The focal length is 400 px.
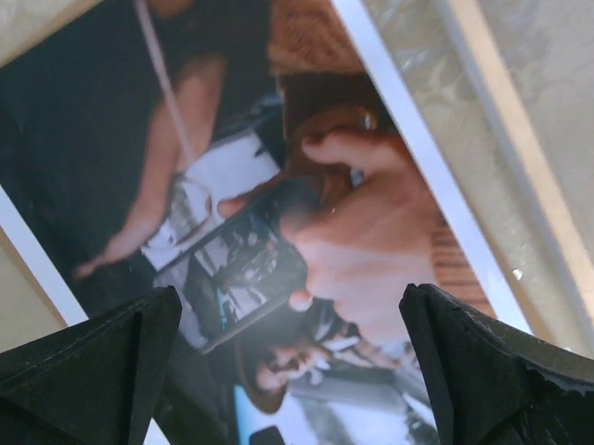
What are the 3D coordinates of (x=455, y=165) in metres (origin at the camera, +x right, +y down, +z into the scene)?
(0.107, -0.039, 0.265)

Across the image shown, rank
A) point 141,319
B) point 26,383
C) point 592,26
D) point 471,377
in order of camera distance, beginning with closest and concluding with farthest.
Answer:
1. point 26,383
2. point 471,377
3. point 141,319
4. point 592,26

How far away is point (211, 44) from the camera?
0.270 m

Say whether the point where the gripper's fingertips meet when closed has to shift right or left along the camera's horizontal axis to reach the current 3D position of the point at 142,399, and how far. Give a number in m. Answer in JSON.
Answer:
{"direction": "left", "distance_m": 0.045}

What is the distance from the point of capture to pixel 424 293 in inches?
5.41

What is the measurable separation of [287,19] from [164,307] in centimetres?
20.9

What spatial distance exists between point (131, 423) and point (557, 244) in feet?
0.909

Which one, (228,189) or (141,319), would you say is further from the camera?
(228,189)

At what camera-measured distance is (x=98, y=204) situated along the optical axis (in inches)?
11.59

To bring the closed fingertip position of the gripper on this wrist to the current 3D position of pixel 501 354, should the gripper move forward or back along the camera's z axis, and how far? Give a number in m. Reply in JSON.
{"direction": "back", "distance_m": 0.067}

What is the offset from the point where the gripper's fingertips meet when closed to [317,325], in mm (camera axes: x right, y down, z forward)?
(16, 49, 142)

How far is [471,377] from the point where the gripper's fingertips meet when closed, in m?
0.069

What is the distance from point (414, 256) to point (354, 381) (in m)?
0.104

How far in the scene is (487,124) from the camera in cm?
26.0

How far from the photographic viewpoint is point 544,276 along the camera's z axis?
0.883ft

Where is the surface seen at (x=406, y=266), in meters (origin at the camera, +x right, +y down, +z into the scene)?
(0.077, 0.031, 0.277)

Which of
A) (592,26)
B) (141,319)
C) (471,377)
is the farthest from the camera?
(592,26)

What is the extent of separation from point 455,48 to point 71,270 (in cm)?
31.5

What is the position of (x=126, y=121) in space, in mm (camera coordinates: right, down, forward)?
(-118, -70, 283)

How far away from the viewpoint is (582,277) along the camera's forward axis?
267 millimetres

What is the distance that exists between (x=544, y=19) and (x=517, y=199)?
117 millimetres

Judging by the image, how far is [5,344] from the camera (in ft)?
1.053

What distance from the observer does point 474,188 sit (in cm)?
26.6

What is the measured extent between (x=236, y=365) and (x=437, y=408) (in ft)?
0.675

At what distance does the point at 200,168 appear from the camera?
0.283 metres

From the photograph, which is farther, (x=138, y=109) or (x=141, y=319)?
(x=138, y=109)

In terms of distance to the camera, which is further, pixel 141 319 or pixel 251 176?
pixel 251 176
